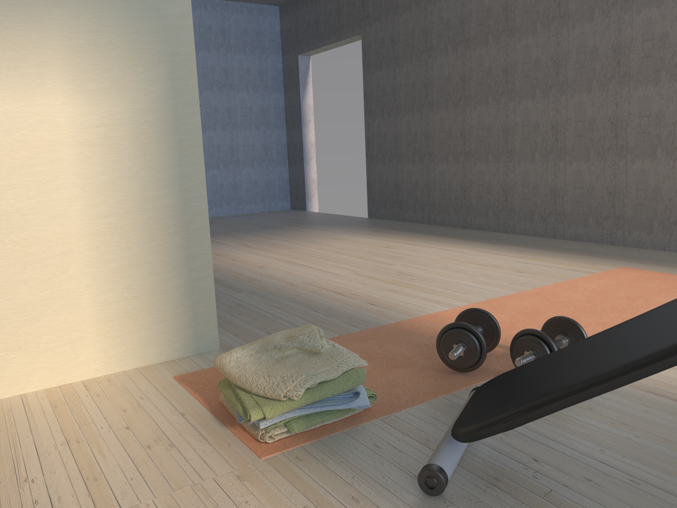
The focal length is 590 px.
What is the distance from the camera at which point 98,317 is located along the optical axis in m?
2.10

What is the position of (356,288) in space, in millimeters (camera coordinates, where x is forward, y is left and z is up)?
(3337, -100, -194)

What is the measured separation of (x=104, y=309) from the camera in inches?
83.1

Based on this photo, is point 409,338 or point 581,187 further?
point 581,187

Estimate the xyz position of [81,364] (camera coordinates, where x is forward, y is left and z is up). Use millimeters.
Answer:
(2090, 916, -395)

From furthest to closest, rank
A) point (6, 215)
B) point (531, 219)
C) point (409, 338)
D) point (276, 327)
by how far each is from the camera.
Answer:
point (531, 219) → point (276, 327) → point (409, 338) → point (6, 215)

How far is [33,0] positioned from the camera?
1.88 m

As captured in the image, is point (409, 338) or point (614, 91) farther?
point (614, 91)

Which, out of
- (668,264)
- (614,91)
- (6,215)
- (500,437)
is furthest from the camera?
(614,91)

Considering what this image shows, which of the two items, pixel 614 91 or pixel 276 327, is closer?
pixel 276 327

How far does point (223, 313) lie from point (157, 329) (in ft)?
2.32

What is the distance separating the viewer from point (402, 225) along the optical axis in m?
6.05

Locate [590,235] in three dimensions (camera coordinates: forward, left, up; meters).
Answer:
(4.48, -1.92, 0.14)

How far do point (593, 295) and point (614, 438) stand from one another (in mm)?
1553

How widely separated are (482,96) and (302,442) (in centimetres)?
431

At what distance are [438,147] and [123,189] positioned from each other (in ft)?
13.5

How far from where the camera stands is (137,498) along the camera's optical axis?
1.34 meters

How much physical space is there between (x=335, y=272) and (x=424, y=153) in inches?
101

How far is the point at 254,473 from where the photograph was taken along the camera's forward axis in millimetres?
1429

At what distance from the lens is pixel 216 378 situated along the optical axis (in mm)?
2056

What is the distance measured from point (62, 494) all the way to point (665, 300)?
263 cm

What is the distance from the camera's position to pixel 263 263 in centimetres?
423

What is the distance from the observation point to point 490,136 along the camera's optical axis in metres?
5.17
